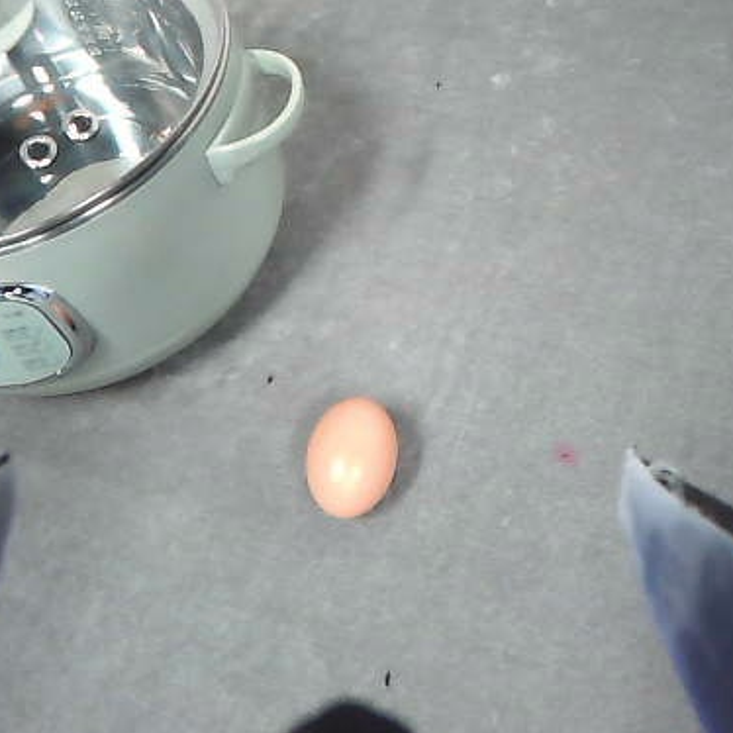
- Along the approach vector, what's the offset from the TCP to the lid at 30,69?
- 0.412 m forward.
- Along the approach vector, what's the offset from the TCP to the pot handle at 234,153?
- 0.291 m forward.
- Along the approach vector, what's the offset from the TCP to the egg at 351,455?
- 0.236 m forward.
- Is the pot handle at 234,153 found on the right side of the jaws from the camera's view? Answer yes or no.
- no
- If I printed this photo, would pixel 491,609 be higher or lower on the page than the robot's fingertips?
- In the photo, pixel 491,609 appears lower than the robot's fingertips.
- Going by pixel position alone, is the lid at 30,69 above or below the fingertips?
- In the image, the lid at 30,69 is above the fingertips.
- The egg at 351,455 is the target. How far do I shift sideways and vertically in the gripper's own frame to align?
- Move the gripper 0.006 m right and 0.137 m down.
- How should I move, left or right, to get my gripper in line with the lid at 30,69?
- From what I can see, left.
